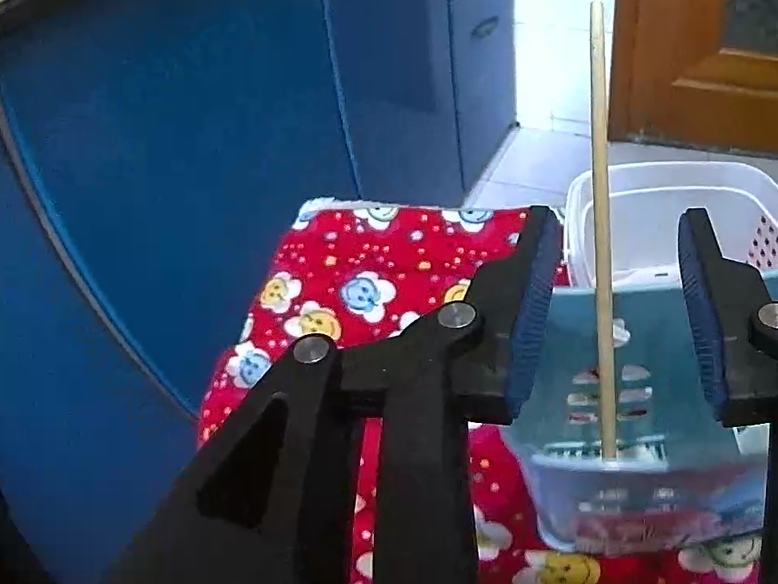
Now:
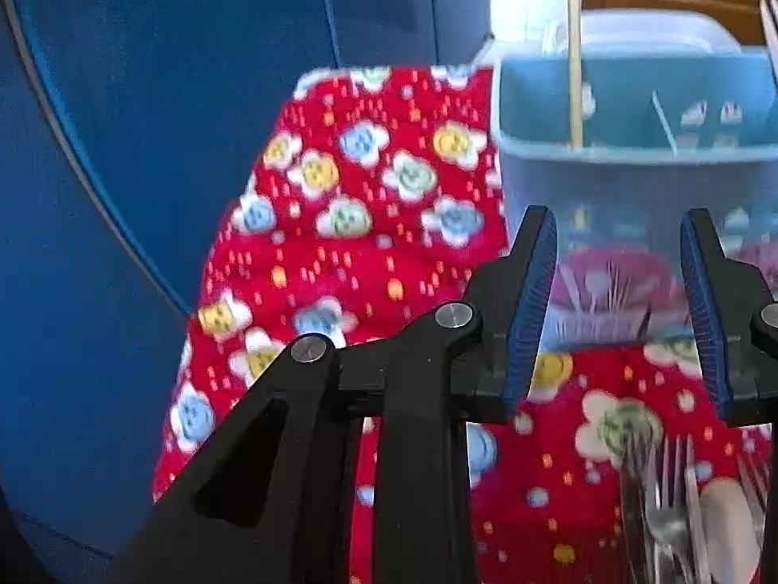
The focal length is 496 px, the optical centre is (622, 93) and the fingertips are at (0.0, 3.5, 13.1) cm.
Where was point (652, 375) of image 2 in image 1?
[687, 582]
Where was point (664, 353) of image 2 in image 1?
[701, 559]
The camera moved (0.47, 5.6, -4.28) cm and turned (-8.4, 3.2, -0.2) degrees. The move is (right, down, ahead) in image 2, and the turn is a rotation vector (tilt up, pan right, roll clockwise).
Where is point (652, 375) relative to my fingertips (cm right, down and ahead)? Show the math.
In image 1: (687, 582)
Lens distortion: too large to triangulate
Depth by eye ≈ 20.4 cm
Right of the camera ≈ 1.4 cm
Down from the camera ≈ 13.1 cm
From the fingertips = (right, down, depth) − fingertips = (1.4, 13.1, 20.4) − (0.0, 3.5, 13.1) = (1.4, 9.6, 7.3) cm
Would the fingertips close on that exact spot? no
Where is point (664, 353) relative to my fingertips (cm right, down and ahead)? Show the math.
In image 1: (701, 559)
Lens distortion: too large to triangulate
Depth by eye ≈ 21.5 cm
Right of the camera ≈ 2.1 cm
Down from the camera ≈ 12.6 cm
From the fingertips = (right, down, depth) − fingertips = (2.1, 12.6, 21.5) − (0.0, 3.5, 13.1) = (2.1, 9.1, 8.4) cm
Would the fingertips close on that exact spot? no
